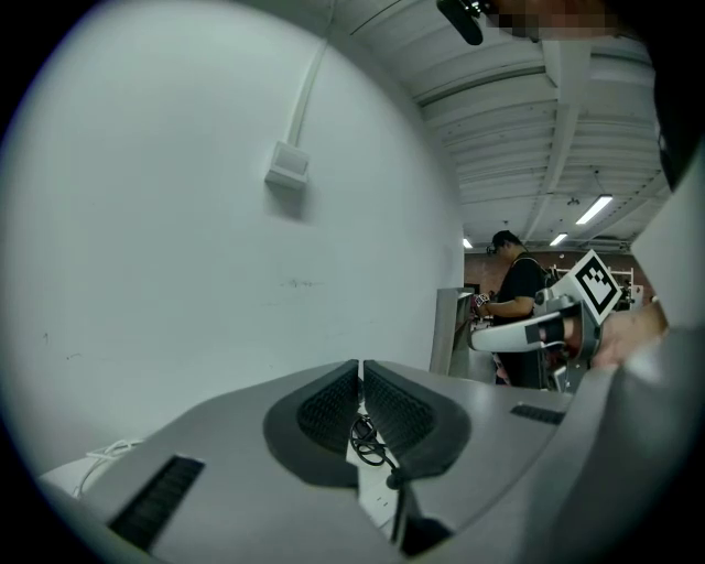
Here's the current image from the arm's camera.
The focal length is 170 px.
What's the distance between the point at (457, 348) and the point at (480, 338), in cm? 154.2 cm
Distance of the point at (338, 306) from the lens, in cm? 46.5 cm
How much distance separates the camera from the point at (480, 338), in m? 0.149 m
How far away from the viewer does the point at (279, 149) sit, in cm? 27.2 cm
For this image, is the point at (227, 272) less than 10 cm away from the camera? No
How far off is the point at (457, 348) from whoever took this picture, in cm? 133.2 cm
